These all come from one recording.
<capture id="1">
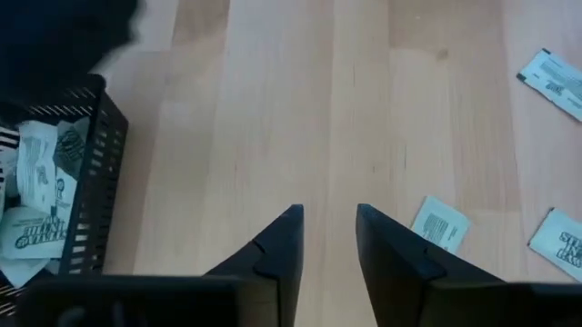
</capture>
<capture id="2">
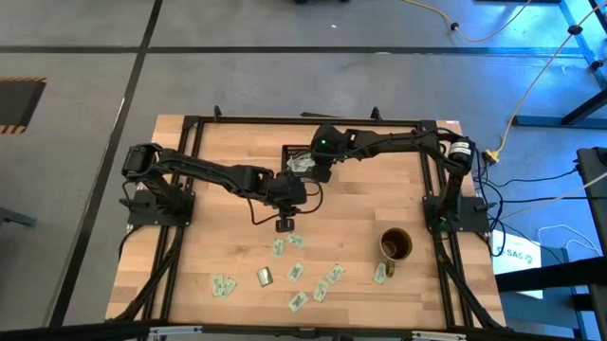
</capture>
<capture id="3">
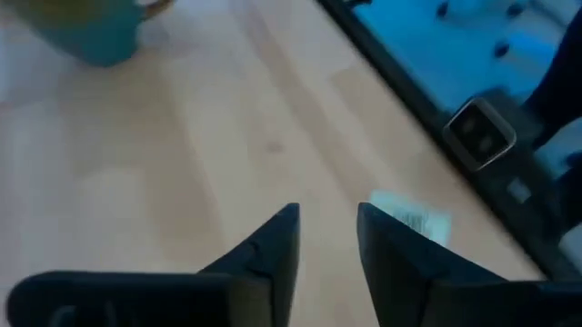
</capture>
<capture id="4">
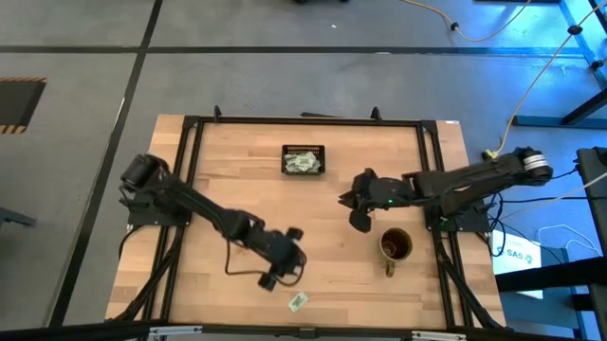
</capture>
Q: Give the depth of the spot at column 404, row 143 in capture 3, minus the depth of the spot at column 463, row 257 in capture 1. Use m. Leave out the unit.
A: 0.043
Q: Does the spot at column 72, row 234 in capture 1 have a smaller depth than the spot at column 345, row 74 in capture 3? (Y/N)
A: Y
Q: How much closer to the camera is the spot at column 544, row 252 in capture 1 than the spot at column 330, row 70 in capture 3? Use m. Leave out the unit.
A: 0.082
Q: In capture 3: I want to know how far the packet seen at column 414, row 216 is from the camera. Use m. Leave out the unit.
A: 0.221
